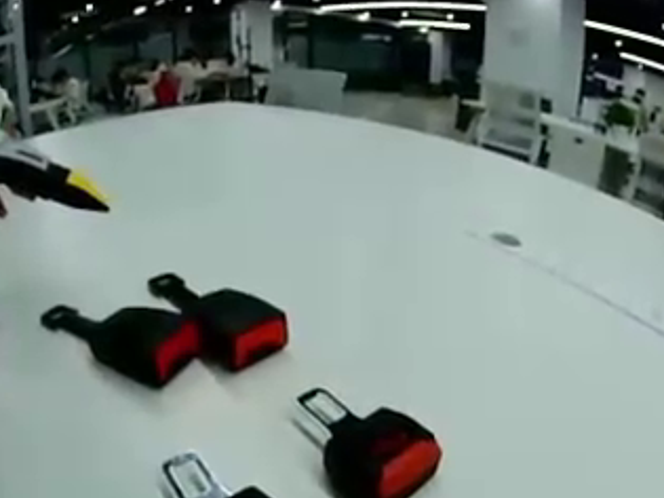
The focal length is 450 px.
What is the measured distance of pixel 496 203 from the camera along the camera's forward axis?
699 millimetres

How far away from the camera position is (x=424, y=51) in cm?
620.6

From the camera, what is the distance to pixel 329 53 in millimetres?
6239

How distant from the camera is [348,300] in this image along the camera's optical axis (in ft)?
1.29

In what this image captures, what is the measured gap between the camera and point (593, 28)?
469.7 centimetres

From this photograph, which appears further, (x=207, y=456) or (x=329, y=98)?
(x=329, y=98)

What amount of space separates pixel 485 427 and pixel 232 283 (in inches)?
10.01

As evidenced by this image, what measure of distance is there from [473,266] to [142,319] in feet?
1.13

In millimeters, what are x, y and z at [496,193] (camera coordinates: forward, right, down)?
(759, 293, -106)

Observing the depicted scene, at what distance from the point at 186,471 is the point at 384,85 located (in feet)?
21.53

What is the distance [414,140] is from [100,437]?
1053 mm

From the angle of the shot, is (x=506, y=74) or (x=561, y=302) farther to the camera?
(x=506, y=74)

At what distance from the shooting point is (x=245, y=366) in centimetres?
29.6

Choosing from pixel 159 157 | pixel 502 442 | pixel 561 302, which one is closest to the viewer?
pixel 502 442

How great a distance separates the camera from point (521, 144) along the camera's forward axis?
2.67 m

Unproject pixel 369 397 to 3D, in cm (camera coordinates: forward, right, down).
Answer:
(28.4, 2.7, 9.7)

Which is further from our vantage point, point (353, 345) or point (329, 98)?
point (329, 98)

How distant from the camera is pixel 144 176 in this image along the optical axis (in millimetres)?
747

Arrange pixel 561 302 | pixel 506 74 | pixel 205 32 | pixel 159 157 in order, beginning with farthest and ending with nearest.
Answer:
pixel 205 32
pixel 506 74
pixel 159 157
pixel 561 302

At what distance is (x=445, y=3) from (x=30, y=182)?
6765mm

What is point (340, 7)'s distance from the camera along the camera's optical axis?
611.0 cm

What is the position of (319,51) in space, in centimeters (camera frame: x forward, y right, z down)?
(623.2, -9.7, -294.7)

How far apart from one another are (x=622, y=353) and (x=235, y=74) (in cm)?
514.2
